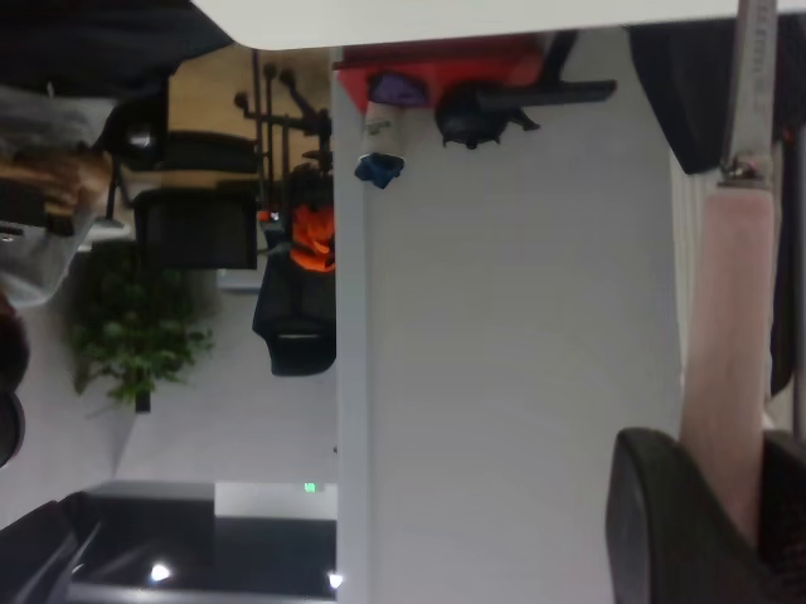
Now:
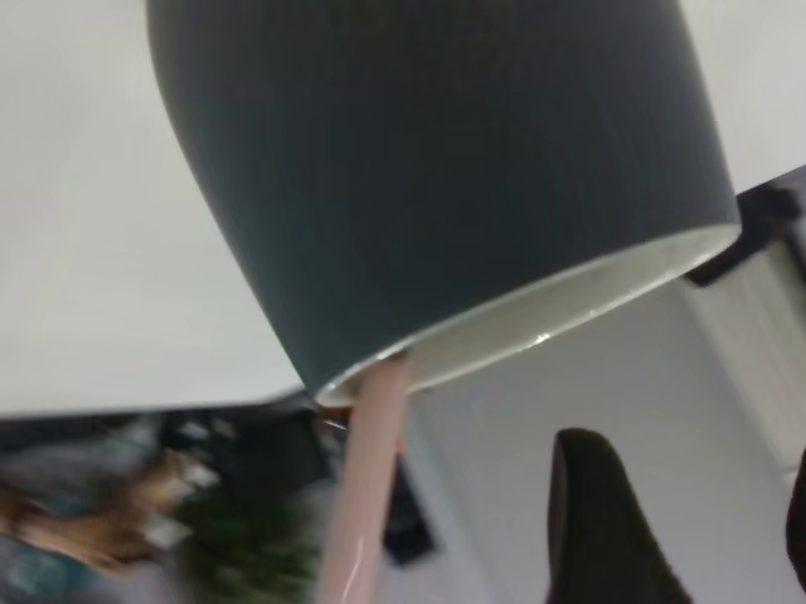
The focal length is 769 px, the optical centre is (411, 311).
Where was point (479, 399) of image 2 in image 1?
[430, 216]
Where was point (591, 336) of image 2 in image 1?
[559, 193]
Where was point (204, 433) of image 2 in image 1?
[151, 149]
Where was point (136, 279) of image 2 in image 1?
out of view
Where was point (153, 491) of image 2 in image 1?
[81, 182]
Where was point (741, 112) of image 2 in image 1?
out of view
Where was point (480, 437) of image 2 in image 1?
[417, 251]
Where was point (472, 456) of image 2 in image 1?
[403, 266]
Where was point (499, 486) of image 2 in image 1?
[417, 302]
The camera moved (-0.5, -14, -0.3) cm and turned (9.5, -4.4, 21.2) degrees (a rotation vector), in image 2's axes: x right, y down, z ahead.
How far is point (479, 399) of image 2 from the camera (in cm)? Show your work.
Same point in image 1: (430, 216)
Lens distortion: small
Without the rotation = (430, 216) rotated by (-9.5, 4.4, -21.2) degrees = (475, 330)
Disparity in y = 330 - 399 = -69 px
Pixels from centre = 330 - 311 = 19 px
Depth = (focal length * move down - pixels from centre * move ahead) / disparity = (769 * (-14) - 19 * (-0.3)) / (-69) = (-10766 - (-5.7)) / (-69) = -10760.3 / (-69) = 155.9 cm
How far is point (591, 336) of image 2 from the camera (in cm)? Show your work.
Same point in image 1: (559, 193)
Lens distortion: small
Without the rotation = (559, 193) rotated by (-9.5, 4.4, -21.2) degrees = (587, 262)
Disparity in y = 262 - 336 = -74 px
Pixels from centre = 262 - 311 = -49 px
Depth = (focal length * move down - pixels from centre * move ahead) / disparity = (769 * (-14) - (-49) * (-0.3)) / (-74) = (-10766 - 14.7) / (-74) = -10780.7 / (-74) = 145.7 cm
